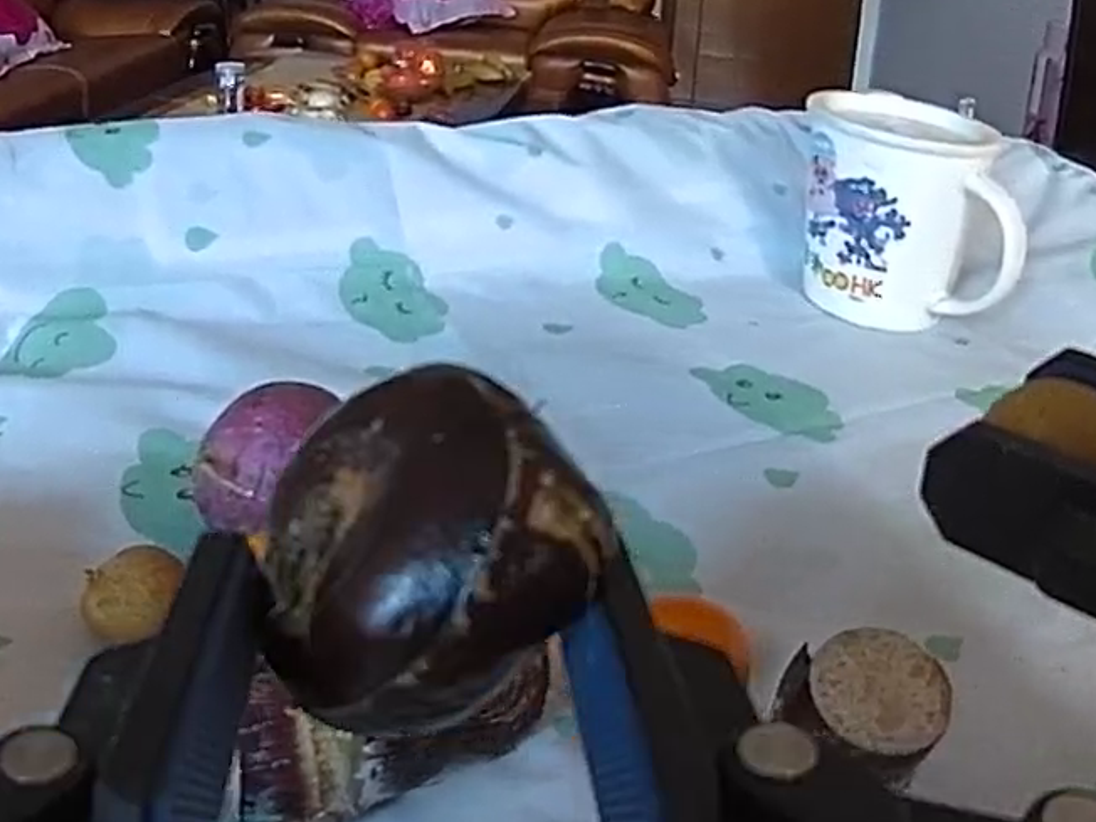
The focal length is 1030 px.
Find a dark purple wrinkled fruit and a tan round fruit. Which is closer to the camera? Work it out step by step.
Dark purple wrinkled fruit: pixel (441, 533), depth ≈ 9.9 cm
Tan round fruit: pixel (123, 602), depth ≈ 23.7 cm
Compare the depths: 9.9 < 23.7
Closer: dark purple wrinkled fruit
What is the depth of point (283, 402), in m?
0.274
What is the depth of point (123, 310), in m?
0.420
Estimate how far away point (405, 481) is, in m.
0.104
